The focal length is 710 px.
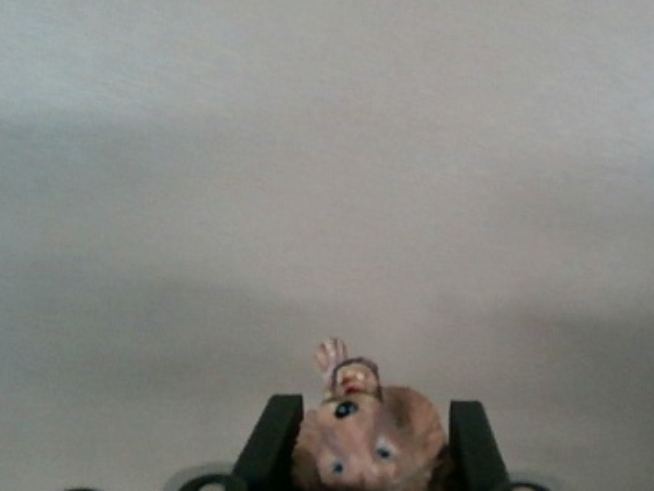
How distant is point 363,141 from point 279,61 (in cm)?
4.4

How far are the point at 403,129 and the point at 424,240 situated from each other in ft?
0.144

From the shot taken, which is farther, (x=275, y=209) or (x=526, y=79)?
(x=275, y=209)

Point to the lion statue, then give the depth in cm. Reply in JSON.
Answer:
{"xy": [365, 447], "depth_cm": 12.7}

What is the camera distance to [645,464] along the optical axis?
0.280 m

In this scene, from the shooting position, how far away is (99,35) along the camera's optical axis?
0.277m

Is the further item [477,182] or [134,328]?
[134,328]

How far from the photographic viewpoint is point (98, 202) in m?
0.288

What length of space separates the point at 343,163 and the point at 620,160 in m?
0.107

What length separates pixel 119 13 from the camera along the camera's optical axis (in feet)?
0.901

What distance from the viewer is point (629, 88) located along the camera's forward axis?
10.06 inches

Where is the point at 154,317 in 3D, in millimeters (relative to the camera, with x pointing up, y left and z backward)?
(-28, 67, -294)

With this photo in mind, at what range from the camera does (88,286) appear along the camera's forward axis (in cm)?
29.5

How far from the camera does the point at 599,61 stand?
0.255 m

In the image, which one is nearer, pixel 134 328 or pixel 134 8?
pixel 134 8

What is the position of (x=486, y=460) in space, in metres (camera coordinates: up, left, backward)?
(-0.040, -0.030, -0.133)

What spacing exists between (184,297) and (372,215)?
0.267 feet

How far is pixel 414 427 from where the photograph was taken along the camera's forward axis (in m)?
0.135
